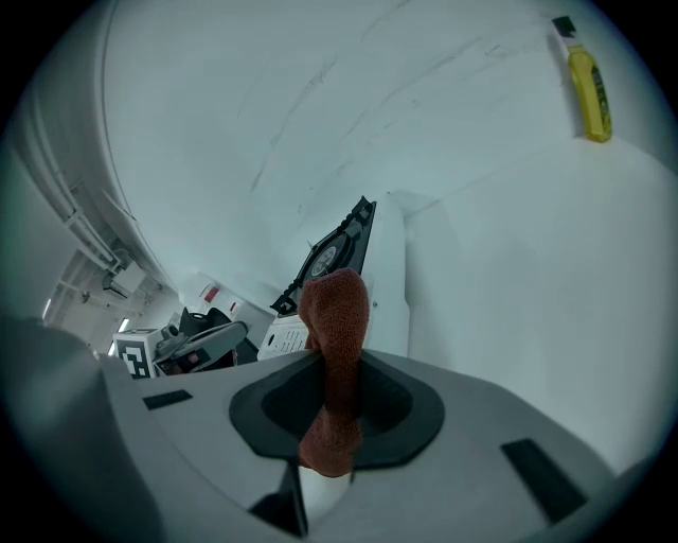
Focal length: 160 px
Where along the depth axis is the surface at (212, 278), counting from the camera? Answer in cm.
106.3 cm

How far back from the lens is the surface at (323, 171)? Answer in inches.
11.8 in

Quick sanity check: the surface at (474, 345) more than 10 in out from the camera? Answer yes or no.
no

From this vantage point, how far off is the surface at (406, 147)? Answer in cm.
22.6 cm

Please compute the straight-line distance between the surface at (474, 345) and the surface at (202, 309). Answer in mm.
1489 mm

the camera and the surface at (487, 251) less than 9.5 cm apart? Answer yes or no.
no

